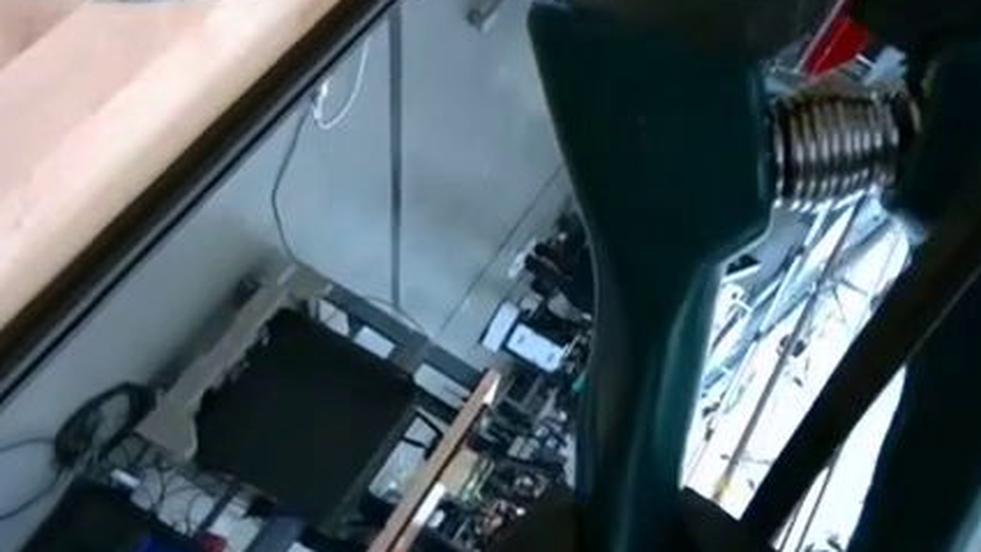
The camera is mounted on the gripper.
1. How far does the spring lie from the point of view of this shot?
About 7.8 cm.
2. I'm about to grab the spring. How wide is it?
It measures about 1.1 cm.
